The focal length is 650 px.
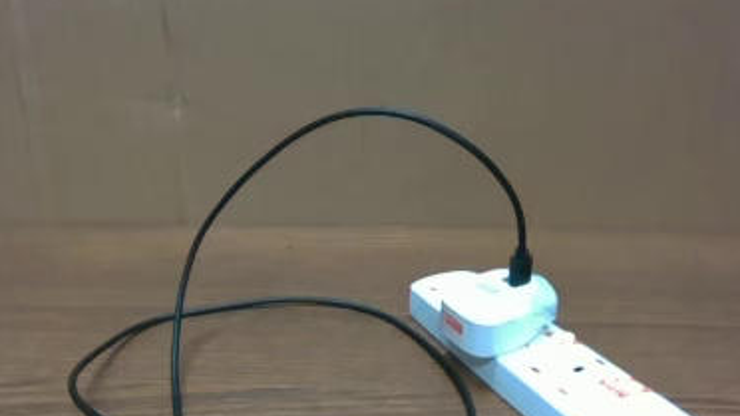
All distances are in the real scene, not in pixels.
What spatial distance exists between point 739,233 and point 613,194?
0.125 meters

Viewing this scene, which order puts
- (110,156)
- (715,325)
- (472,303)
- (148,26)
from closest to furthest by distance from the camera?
(472,303)
(715,325)
(148,26)
(110,156)

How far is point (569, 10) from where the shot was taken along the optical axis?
0.571 meters

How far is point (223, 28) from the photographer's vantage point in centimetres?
57.5

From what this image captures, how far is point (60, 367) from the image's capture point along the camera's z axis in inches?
16.17

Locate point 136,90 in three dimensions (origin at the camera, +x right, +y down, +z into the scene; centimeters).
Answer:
(-21.9, -10.9, 59.3)

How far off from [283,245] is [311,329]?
146 millimetres

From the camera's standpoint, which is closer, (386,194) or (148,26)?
(148,26)

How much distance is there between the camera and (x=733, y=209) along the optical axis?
63.5cm

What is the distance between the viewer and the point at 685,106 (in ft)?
1.968

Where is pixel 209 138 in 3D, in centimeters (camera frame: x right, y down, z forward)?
(-15.3, -6.6, 60.9)

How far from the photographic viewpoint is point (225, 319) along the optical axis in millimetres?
473

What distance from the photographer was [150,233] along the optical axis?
0.614m

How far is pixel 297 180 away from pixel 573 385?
338 mm

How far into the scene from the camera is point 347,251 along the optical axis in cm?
58.4

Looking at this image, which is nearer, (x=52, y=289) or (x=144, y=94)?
(x=52, y=289)

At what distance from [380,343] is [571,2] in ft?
1.087

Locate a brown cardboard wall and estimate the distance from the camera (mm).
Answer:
[317, 58], 585 mm
